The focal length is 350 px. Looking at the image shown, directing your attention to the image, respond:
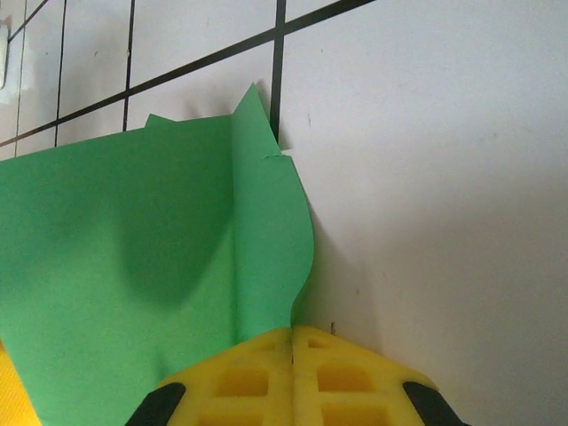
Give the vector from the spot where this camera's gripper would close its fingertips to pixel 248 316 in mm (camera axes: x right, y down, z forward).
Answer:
(-13, -3, 17)

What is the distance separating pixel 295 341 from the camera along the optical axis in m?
0.080

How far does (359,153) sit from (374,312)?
40 mm

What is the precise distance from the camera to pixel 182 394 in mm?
61

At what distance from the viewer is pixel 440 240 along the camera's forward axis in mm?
75

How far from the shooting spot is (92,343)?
101 mm

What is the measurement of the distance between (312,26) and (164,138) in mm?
54

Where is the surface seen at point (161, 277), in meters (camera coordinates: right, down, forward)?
(-0.037, 0.018, 0.106)

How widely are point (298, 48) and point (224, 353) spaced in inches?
3.39

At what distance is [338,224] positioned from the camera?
3.62 inches

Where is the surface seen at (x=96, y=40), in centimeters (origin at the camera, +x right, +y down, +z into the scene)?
(-10.9, -10.2, 20.1)

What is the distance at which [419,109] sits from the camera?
0.080 metres

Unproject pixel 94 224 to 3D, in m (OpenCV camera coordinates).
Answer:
(-0.053, 0.002, 0.098)

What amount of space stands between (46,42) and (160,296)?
261 mm

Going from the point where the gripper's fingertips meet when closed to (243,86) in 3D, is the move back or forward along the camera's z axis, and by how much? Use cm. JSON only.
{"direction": "forward", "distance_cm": 2.5}

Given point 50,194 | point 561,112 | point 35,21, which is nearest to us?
point 561,112

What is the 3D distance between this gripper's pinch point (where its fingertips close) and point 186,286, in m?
0.039

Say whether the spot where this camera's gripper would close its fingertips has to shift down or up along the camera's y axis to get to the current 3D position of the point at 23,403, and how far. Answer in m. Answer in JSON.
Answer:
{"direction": "down", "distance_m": 0.027}

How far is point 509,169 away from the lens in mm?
68

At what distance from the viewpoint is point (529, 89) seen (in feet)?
0.218

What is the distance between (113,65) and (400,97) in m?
0.165

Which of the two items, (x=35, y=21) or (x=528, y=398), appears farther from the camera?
(x=35, y=21)

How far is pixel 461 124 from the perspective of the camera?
74mm

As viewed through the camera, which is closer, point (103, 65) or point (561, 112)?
point (561, 112)

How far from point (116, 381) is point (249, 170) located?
0.247 ft

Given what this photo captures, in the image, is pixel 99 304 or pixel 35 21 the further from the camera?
pixel 35 21

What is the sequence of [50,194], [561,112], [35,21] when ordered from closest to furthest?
1. [561,112]
2. [50,194]
3. [35,21]
